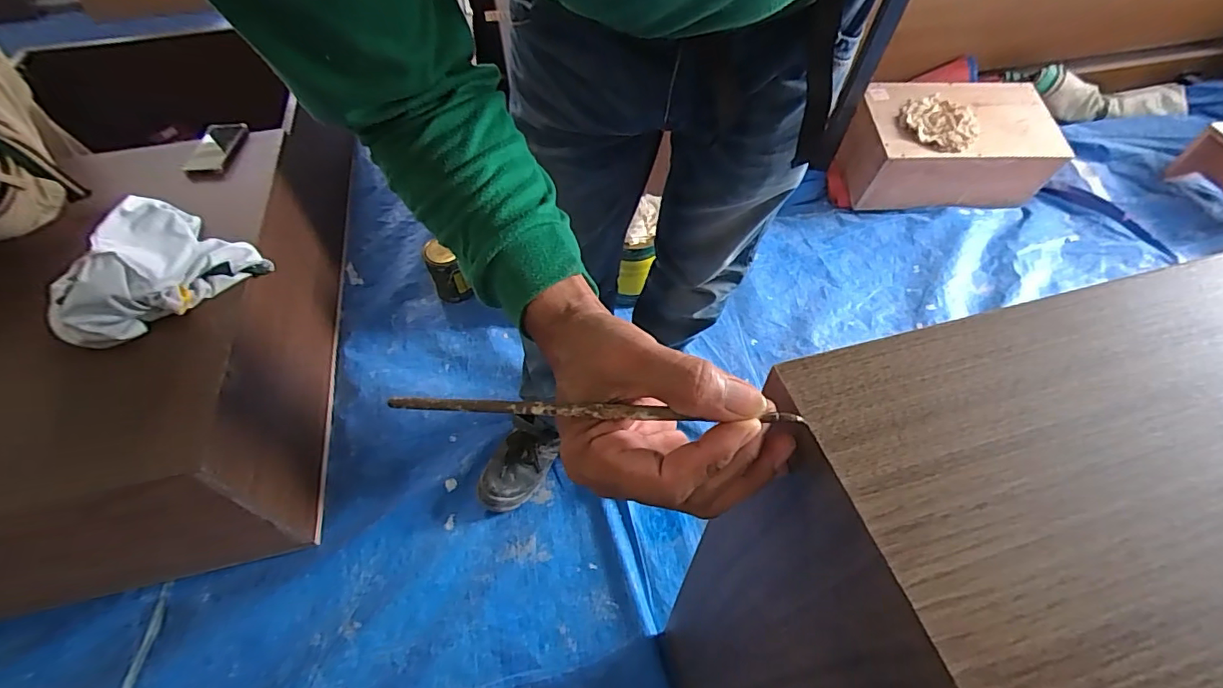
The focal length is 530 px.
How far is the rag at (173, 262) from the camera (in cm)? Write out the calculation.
Opposite edges: (56, 338), (250, 243)
Physical size parallel to the image plane ≈ 34.9 cm
Size in pixels = √((250 - 56)² + (338 - 243)²) = 216 px
Depth = focal length × physical size / size in pixels = 530 × 34.9 / 216 = 85.6 cm
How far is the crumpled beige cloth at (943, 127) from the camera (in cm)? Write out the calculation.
Opposite edges: (900, 108), (977, 138)
Physical size parallel to the image plane ≈ 21.4 cm
Size in pixels = √((977 - 900)² + (138 - 108)²) = 83 px
Depth = focal length × physical size / size in pixels = 530 × 21.4 / 83 = 136.7 cm
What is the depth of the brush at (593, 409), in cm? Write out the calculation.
Opposite edges: (385, 404), (802, 417)
Physical size parallel to the image plane ≈ 19.6 cm
Size in pixels = √((802 - 385)² + (417 - 404)²) = 417 px
Depth = focal length × physical size / size in pixels = 530 × 19.6 / 417 = 24.9 cm
